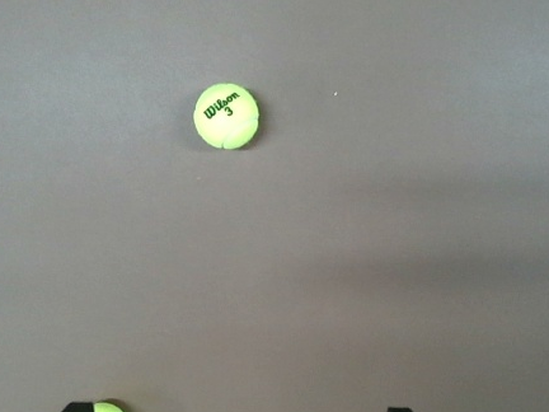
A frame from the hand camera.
the tennis ball at pixel (226, 115) width, estimated	0.07 m
